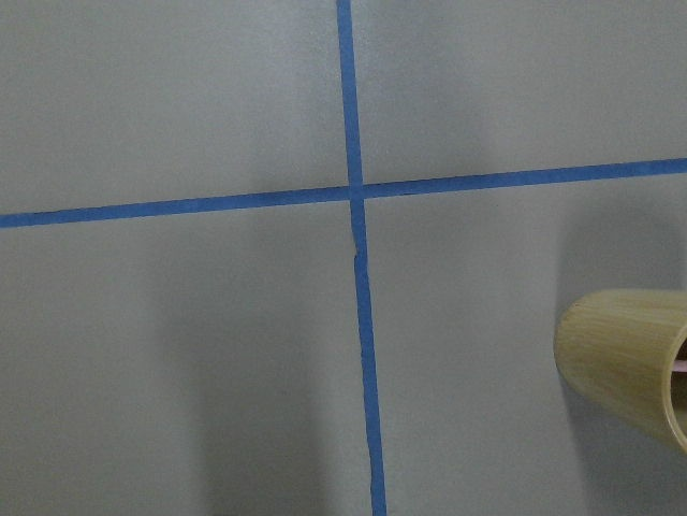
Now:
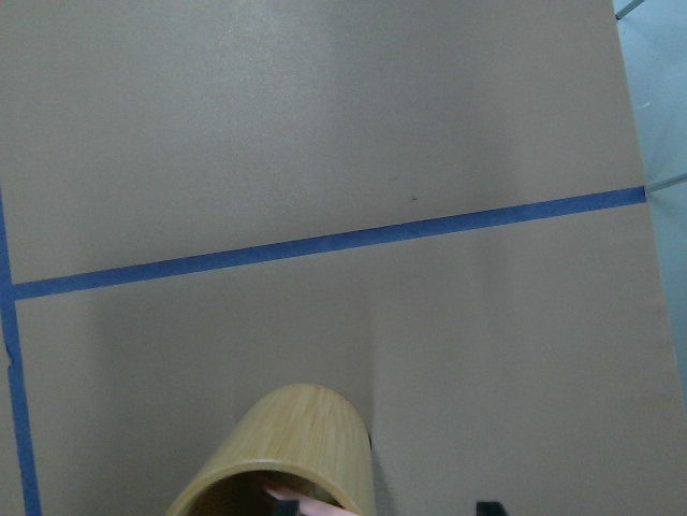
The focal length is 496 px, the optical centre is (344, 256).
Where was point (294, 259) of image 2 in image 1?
[617, 180]
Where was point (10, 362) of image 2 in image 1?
[356, 252]
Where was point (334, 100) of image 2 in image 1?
[662, 43]
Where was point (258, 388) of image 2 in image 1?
[577, 291]
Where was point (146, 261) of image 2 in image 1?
[484, 172]
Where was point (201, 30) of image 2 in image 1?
out of view
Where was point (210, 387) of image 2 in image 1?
[534, 287]
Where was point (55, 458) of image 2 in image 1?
[390, 338]
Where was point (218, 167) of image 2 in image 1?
[554, 94]
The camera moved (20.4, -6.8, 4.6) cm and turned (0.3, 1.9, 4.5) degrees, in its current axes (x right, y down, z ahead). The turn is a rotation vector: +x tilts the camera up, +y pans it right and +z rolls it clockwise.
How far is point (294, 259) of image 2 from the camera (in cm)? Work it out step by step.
Match in image 1: (617, 180)
Lens distortion: small
Corrected for the turn = (617, 180) rotated by (-0.3, -1.9, -4.5) degrees = (589, 164)
Disparity in x = 589 - 294 = 295 px
Pixels from centre = 589 - 344 = 245 px
Depth = (focal length * move right - pixels from centre * move ahead) / disparity = (496 * 20.4 - 245 * 4.6) / 295 = (10118.4 - 1127) / 295 = 8991.4 / 295 = 30.5 cm
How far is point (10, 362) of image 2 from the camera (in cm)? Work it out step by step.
Match in image 1: (356, 252)
Lens distortion: small
Corrected for the turn = (356, 252) rotated by (-0.3, -1.9, -4.5) degrees = (339, 254)
Disparity in x = 339 - 10 = 329 px
Pixels from centre = 339 - 344 = -5 px
Depth = (focal length * move right - pixels from centre * move ahead) / disparity = (496 * 20.4 - (-5) * 4.6) / 329 = (10118.4 - (-23)) / 329 = 10141.4 / 329 = 30.8 cm
